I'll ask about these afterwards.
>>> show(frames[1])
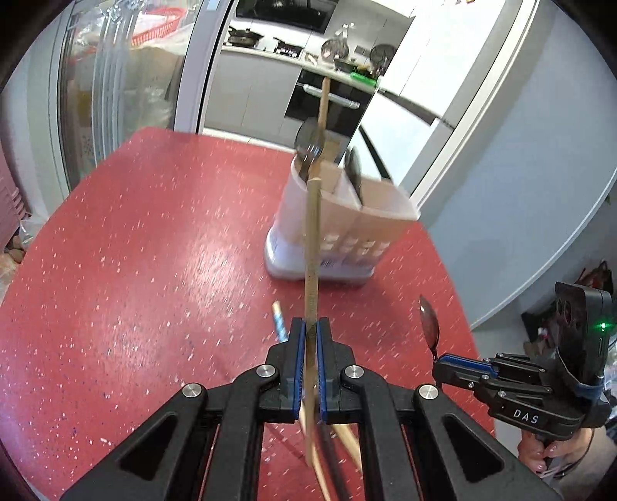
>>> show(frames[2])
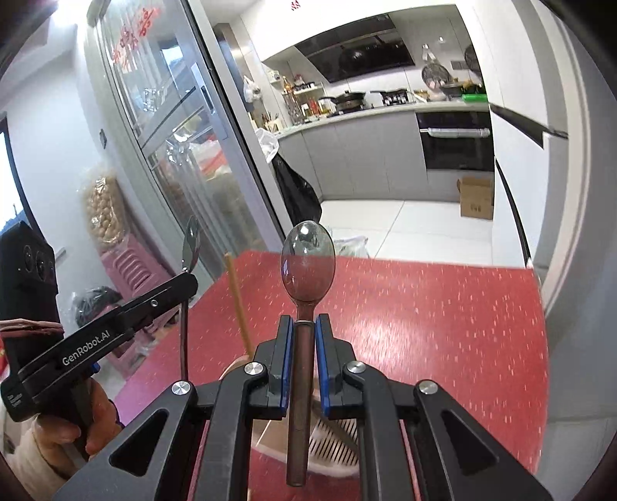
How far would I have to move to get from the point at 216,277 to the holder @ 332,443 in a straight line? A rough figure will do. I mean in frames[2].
112 cm
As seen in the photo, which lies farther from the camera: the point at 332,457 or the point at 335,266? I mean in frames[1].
the point at 335,266
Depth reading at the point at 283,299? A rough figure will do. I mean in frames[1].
32 cm
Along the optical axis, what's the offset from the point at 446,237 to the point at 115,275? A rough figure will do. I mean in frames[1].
-40 cm
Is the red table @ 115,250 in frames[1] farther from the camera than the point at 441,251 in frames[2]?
no
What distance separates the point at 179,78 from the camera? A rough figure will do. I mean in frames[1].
38 cm
